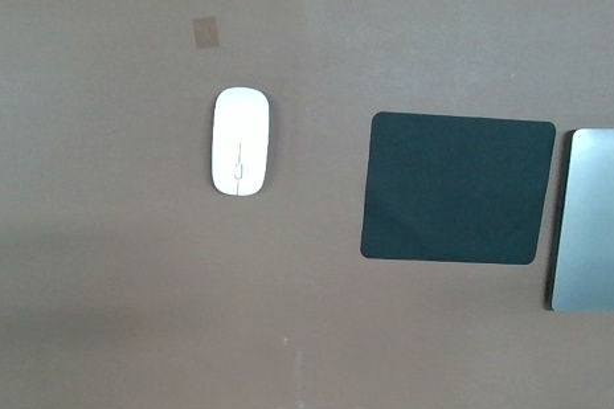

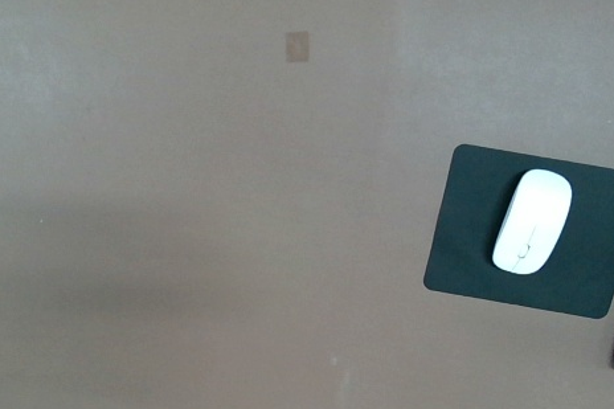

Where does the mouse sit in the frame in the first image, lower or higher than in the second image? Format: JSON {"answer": "higher"}
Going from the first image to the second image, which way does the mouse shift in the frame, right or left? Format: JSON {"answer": "right"}
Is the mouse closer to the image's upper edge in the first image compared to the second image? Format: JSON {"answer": "yes"}
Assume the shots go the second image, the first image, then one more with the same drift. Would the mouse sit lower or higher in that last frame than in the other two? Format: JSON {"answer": "higher"}
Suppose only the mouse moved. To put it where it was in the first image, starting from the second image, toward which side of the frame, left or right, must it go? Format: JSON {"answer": "left"}
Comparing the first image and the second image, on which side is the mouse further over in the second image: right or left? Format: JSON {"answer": "right"}
